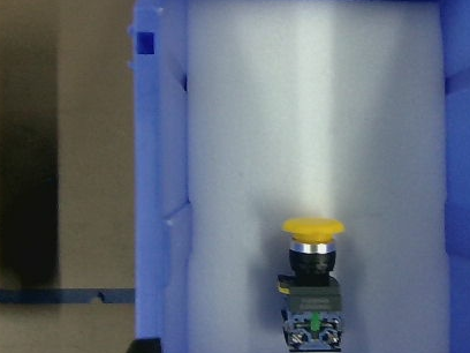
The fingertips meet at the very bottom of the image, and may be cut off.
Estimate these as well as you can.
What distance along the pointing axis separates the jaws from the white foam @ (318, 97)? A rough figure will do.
around 21 centimeters

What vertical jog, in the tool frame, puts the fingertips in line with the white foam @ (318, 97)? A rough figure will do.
up 7 centimeters

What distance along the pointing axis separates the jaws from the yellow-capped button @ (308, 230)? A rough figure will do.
around 17 centimeters

